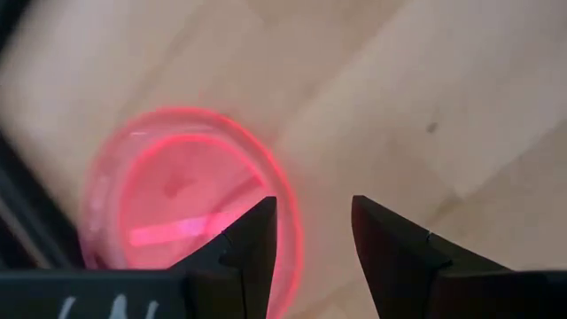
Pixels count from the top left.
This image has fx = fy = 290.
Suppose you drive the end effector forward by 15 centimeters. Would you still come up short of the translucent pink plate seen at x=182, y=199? nope
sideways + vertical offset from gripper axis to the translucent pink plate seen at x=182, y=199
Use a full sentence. The in-plane displacement from the gripper axis to the translucent pink plate seen at x=182, y=199 amounts to 80 millimeters left and 34 millimeters down.
